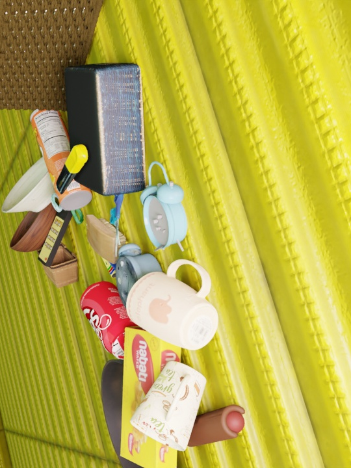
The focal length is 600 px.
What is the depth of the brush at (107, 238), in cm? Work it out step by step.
Edges: (85, 217), (120, 246)
True size across the line of sight ≈ 7.9 cm
Apparent size = √((120 - 85)² + (246 - 217)²) = 45 px
Distance from the camera = focal length × true size / apparent size = 600 × 7.9 / 45 = 105.3 cm
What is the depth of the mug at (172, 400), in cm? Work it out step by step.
Edges: (192, 367), (156, 441)
True size across the line of sight ≈ 10.9 cm
Apparent size = √((192 - 156)² + (441 - 367)²) = 82 px
Distance from the camera = focal length × true size / apparent size = 600 × 10.9 / 82 = 79.8 cm
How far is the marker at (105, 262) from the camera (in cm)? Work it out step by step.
Edges: (103, 219), (110, 276)
True size across the line of sight ≈ 10.5 cm
Apparent size = √((110 - 103)² + (276 - 219)²) = 57 px
Distance from the camera = focal length × true size / apparent size = 600 × 10.5 / 57 = 110.5 cm
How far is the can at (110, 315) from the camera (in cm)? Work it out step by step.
Edges: (88, 286), (123, 357)
True size across the line of sight ≈ 13.6 cm
Apparent size = √((123 - 88)² + (357 - 286)²) = 79 px
Distance from the camera = focal length × true size / apparent size = 600 × 13.6 / 79 = 103.3 cm
